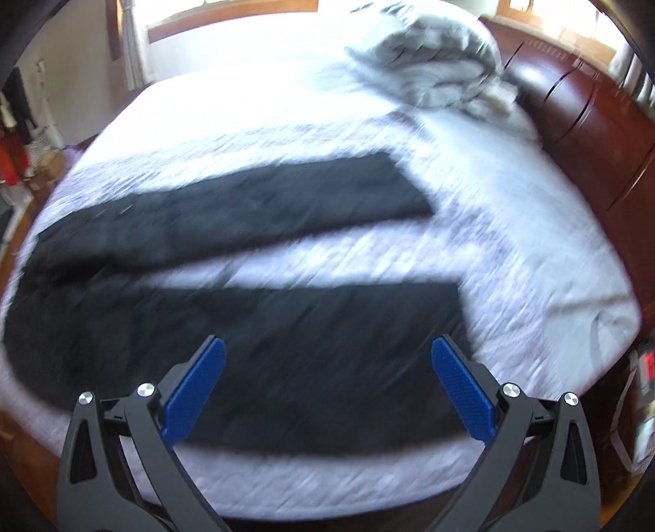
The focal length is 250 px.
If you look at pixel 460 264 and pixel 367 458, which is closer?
pixel 367 458

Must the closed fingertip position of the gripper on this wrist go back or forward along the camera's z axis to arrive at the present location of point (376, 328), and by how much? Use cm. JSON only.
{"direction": "forward", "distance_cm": 15.7}

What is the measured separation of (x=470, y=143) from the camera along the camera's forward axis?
22.73 inches

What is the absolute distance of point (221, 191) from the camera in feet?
1.349

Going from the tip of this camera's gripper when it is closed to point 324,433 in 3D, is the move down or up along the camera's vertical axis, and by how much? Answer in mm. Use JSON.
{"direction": "down", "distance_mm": 139}

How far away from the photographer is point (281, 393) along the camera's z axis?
0.790 feet

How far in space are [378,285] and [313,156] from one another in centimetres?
33.4

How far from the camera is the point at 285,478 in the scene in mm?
203

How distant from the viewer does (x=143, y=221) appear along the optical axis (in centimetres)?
35.8

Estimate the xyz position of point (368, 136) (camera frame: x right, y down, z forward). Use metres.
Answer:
(0.097, -0.326, 0.555)

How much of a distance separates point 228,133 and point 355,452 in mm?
732

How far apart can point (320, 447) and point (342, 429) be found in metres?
0.032

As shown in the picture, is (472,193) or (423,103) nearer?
(472,193)

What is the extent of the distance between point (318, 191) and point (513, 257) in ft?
1.199

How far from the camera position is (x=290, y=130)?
1.881ft

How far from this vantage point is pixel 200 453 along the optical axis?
205mm

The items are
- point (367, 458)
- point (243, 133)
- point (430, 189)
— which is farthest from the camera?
point (243, 133)

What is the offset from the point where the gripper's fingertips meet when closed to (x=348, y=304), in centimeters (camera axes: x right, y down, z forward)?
(2.3, 0.6, 17.1)

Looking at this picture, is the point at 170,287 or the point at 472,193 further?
the point at 472,193

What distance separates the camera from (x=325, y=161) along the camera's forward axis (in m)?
0.477

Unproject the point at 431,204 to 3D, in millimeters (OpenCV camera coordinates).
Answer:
(185, -116, 417)

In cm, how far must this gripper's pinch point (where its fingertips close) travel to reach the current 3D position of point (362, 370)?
15.6

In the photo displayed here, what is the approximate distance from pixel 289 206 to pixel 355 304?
0.190m

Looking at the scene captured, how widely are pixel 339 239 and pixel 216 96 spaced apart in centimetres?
89.4

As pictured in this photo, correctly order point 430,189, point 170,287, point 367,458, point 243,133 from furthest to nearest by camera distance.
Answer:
1. point 243,133
2. point 430,189
3. point 170,287
4. point 367,458

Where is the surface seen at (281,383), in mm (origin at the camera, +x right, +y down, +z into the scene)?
(-51, 123, 246)

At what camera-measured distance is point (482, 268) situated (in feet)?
1.133
